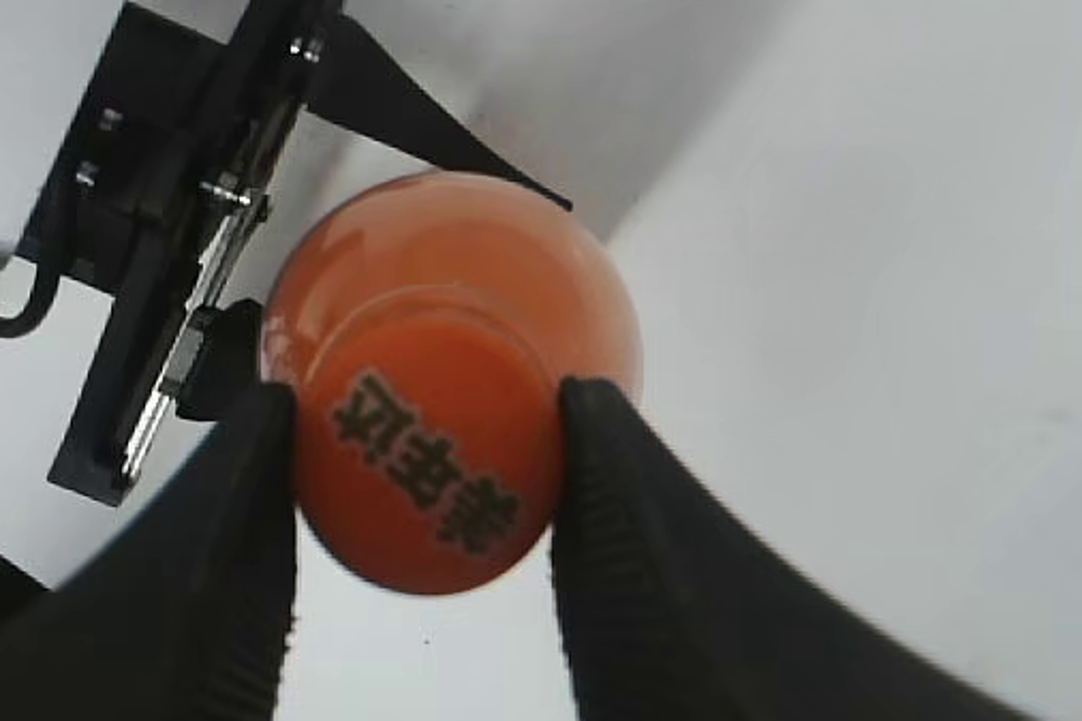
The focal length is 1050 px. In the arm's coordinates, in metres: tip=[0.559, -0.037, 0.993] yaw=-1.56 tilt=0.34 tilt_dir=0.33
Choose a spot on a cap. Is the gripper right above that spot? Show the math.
Cap: pixel (430, 448)
Going straight down, the gripper lands at: (431, 466)
Offset right in the picture ≈ 0.001 m
Offset up in the picture ≈ 0.007 m
Picture right, in the arm's axes = (cos(yaw), sin(yaw)) = (cos(-1.56), sin(-1.56)) = (0.011, -1.000)
Picture up, in the arm's axes = (-sin(yaw), cos(yaw)) = (1.000, 0.011)
Move = offset right * picture right + offset up * picture up = 0.001 * (0.011, -1.000) + 0.007 * (1.000, 0.011) = (0.007, -0.001) m
Target = tip + move = (0.559, -0.037) + (0.007, -0.001) = (0.566, -0.038) m
Length of the move = sqrt(0.007^2 + (-0.001)^2) = 0.007 m
Lined up (within 0.02 m)? 0.007 < 0.02, so yes
